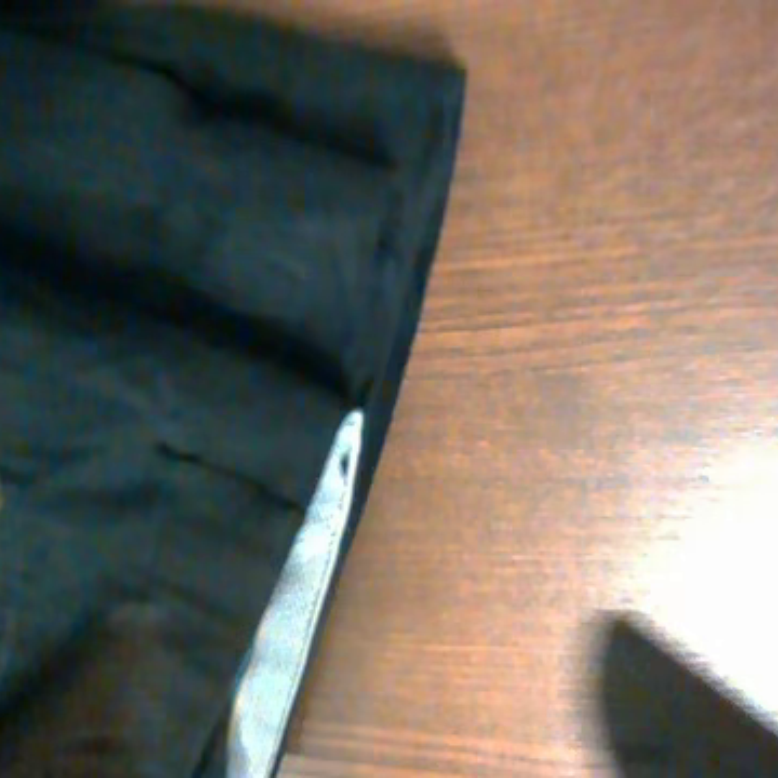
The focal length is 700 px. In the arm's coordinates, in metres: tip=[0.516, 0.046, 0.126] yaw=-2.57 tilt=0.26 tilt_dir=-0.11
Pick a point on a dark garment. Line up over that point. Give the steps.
Dark garment: pixel (63, 223)
Where the gripper would land: (455, 388)
Gap right in the picture: about -0.128 m
Gap up in the picture: about 0.048 m
Picture right, in the arm's axes = (cos(yaw), sin(yaw)) = (cos(-2.57), sin(-2.57)) = (-0.841, -0.541)
Picture up, in the arm's axes = (-sin(yaw), cos(yaw)) = (0.541, -0.841)
Move = gap right * picture right + gap up * picture up = -0.128 * (-0.841, -0.541) + 0.048 * (0.541, -0.841) = (0.134, 0.029) m
Target = tip + move = (0.516, 0.046) + (0.134, 0.029) = (0.650, 0.075) m
Length of the move = sqrt(0.134^2 + 0.029^2) = 0.137 m
Lined up before moving (within 0.02 m)? 0.137 >= 0.02, so no
